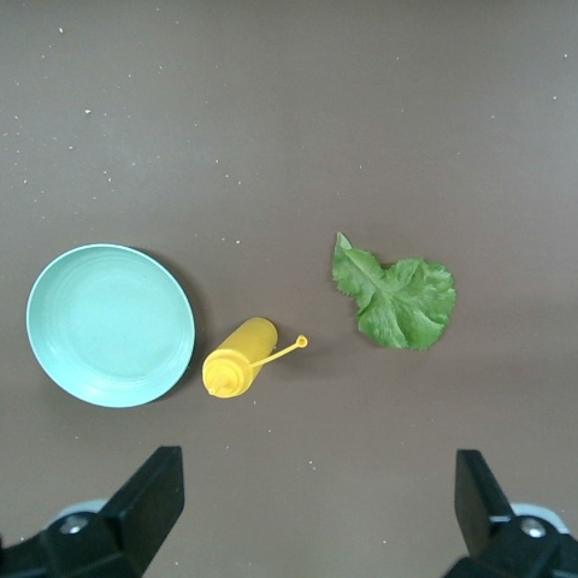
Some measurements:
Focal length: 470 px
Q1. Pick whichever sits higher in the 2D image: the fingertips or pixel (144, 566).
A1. the fingertips

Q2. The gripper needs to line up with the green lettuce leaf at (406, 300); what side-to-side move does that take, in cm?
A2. right: 7.6 centimetres

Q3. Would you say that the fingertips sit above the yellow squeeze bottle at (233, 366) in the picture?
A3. no

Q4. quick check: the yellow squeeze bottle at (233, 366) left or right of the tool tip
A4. left

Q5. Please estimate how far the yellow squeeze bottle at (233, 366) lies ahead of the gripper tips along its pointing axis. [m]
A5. approx. 0.256 metres

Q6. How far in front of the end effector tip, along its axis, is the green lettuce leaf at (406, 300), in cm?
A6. approx. 39.4 centimetres

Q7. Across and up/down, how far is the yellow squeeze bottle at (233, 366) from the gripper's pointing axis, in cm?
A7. left: 9.7 centimetres, down: 3.8 centimetres

